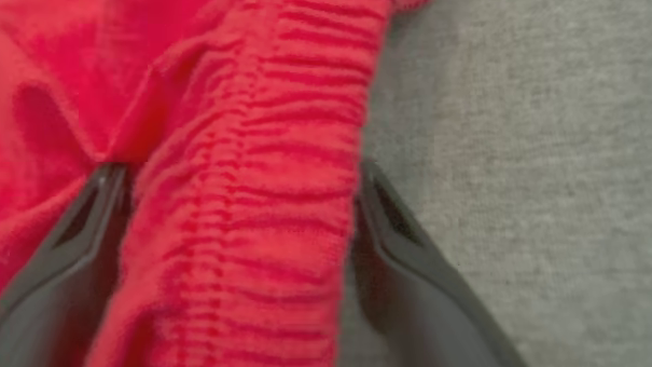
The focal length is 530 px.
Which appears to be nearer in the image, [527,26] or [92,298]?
[92,298]

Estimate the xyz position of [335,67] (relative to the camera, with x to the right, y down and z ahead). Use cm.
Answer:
(0.2, -1.8, 8.6)

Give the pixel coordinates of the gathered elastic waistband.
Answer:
[227,264]

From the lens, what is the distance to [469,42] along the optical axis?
0.109 meters

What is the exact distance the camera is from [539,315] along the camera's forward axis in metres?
0.086

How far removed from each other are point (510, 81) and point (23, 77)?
9.9cm

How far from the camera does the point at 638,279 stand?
0.282 feet

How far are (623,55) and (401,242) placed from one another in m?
0.052

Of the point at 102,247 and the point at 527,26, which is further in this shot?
the point at 527,26

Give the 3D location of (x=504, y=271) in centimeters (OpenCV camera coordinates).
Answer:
(2.7, 1.3, 8.9)

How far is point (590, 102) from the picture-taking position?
9.9 centimetres

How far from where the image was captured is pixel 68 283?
74 mm

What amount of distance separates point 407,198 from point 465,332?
0.027m

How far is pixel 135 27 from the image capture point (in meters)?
0.108

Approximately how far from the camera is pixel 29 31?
0.374ft

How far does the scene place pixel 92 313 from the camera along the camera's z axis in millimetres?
78
